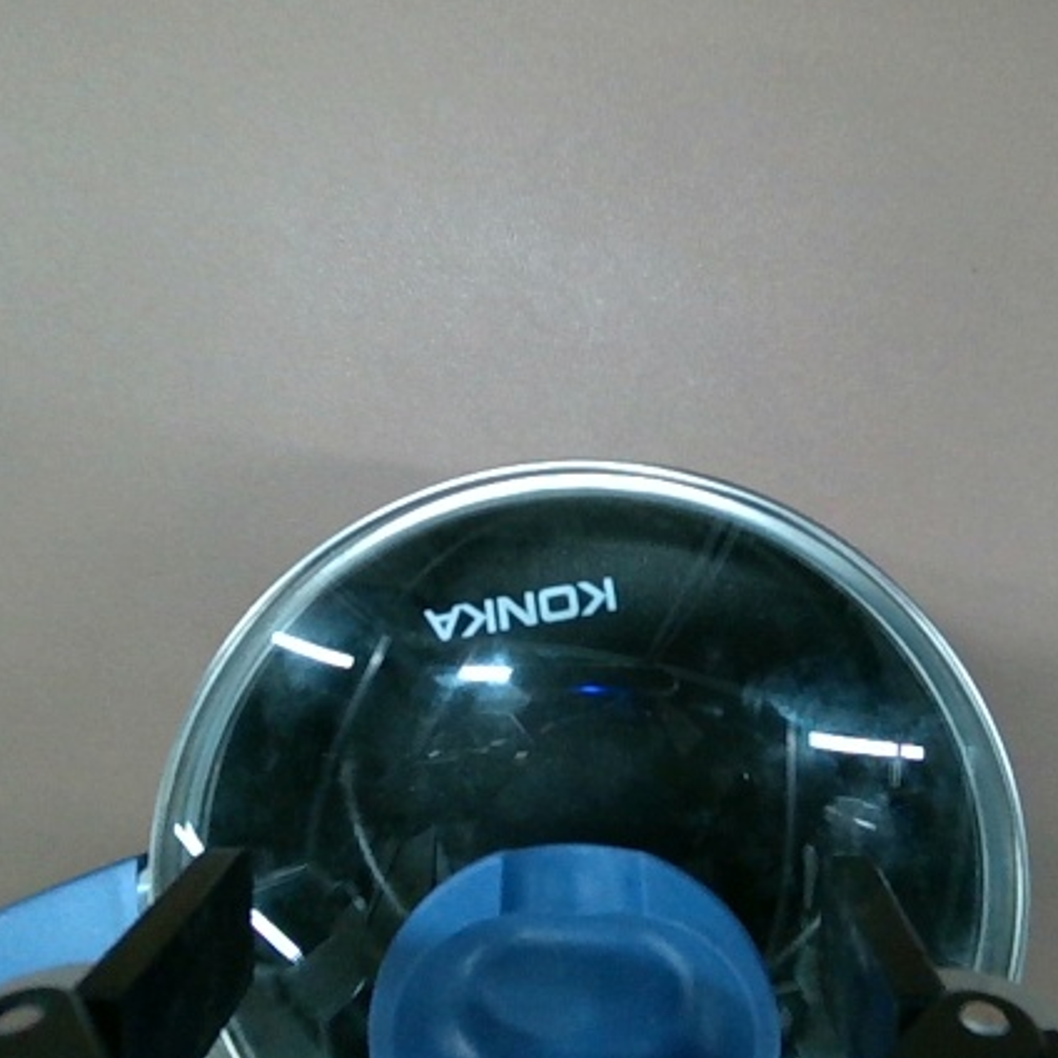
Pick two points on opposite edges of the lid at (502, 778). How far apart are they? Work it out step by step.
Real size ~ 16.6 cm
Endpoints: (162, 782), (1008, 773)
Size in pixels = sqrt((1008 - 162)**2 + (782 - 773)**2) = 846 px
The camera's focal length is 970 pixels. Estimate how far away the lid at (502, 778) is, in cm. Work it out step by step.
Depth = focal length * real size / size in pixels = 970 * 16.6 / 846 = 19.0 cm
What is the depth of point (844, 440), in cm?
26.9
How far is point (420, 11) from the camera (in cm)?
26.3
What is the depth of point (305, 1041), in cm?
18.7
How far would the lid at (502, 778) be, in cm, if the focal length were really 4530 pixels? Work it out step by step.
Depth = focal length * real size / size in pixels = 4530 * 16.6 / 846 = 88.9 cm
